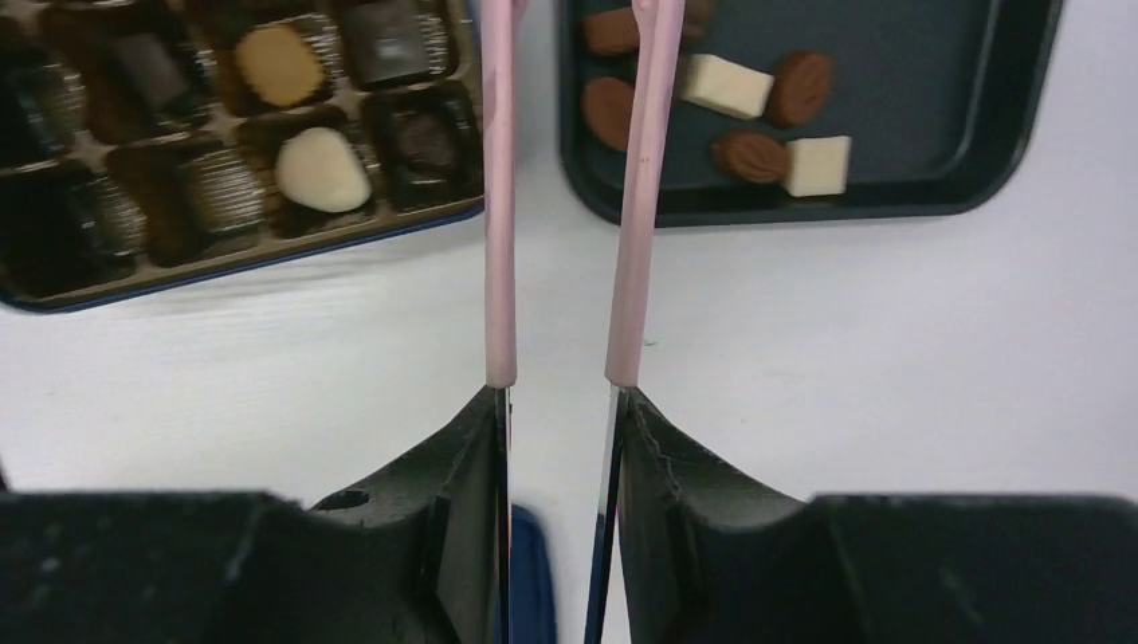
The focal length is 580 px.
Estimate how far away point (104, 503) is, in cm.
3.4
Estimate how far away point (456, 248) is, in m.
0.273
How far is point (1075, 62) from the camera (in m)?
0.306
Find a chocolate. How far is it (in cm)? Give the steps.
Pixel: (804, 77)
Endpoints: (773, 84), (827, 97)
Size in the image = sqrt((827 - 773)**2 + (97 - 84)**2) = 56 px
Physical size ~ 2.6 cm
Distance = focal length * physical size / size in the image = 580 * 2.6 / 56 = 26.9 cm
